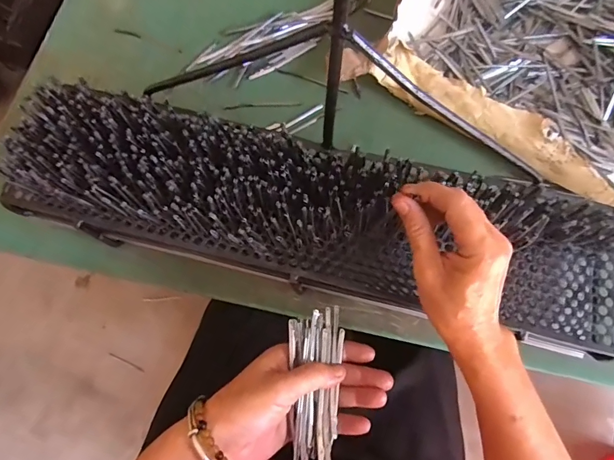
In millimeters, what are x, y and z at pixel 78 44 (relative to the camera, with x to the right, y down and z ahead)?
(-308, -251, 561)

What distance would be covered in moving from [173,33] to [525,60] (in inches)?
18.81

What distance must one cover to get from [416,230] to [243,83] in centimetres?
36.2

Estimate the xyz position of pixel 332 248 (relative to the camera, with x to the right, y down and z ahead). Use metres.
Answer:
(0.024, 0.018, 0.375)

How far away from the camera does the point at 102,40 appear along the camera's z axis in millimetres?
558

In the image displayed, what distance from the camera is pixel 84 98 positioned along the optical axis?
0.398 m

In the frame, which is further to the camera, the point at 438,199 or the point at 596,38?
the point at 596,38

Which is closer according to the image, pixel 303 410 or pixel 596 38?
pixel 303 410

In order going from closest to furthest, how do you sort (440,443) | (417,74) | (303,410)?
(303,410), (440,443), (417,74)

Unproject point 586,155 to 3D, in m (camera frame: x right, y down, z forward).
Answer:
(0.343, -0.092, 0.471)

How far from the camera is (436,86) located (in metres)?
0.486

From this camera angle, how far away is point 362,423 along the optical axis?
1.025 feet

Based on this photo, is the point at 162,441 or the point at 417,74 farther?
the point at 417,74

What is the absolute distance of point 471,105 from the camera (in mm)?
470

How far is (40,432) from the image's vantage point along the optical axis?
3.338ft

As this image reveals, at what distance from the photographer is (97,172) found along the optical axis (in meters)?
0.373

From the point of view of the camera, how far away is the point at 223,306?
514mm

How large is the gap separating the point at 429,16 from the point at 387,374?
0.484m

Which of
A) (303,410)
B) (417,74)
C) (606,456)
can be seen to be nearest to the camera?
(303,410)

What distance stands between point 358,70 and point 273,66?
120 mm

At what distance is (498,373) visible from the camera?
27.1 centimetres

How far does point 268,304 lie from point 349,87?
299 millimetres

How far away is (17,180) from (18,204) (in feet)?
0.114
